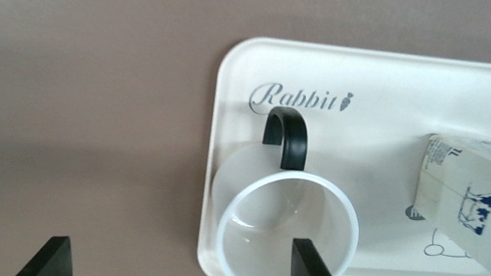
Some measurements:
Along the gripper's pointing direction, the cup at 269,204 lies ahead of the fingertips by 16.4 centimeters.
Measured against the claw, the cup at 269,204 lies right.
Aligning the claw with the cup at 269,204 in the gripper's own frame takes 6.7 centimeters to the right and 2.9 centimeters down.
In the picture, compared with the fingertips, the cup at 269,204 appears higher.
